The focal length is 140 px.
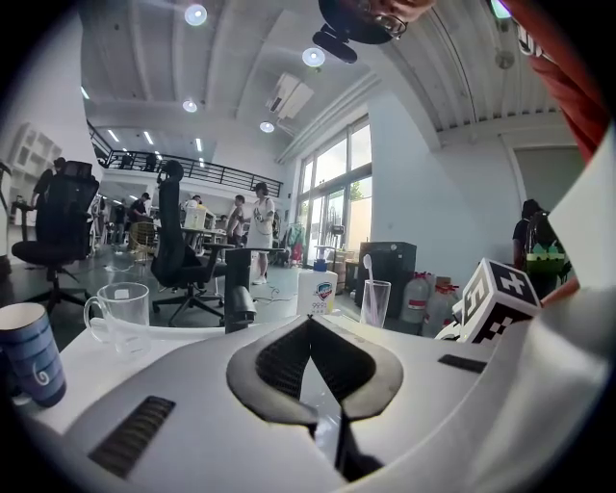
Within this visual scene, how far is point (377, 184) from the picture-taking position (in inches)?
103.66

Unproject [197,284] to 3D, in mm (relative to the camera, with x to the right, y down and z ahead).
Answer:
(-970, 363, 1088)

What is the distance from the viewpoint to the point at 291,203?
5842 millimetres

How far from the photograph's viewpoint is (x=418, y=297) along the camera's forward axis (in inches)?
52.12

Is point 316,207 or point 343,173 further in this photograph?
point 316,207

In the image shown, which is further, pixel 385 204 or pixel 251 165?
pixel 251 165

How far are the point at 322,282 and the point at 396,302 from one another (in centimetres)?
168.7

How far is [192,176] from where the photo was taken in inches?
193.55

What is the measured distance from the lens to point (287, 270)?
4.261 m

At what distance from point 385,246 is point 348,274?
120.7 centimetres

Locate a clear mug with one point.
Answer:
(118, 311)

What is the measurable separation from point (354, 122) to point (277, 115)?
2.811 metres

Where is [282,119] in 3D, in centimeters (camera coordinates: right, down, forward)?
(-97.8, -484.5, 465.2)

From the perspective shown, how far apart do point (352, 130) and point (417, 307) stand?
488.2 centimetres

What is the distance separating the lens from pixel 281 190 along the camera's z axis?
22.236ft

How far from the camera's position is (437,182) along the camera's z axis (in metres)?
1.716

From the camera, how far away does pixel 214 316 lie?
1.088m

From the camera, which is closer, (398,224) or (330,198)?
(398,224)

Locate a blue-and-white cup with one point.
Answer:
(28, 351)
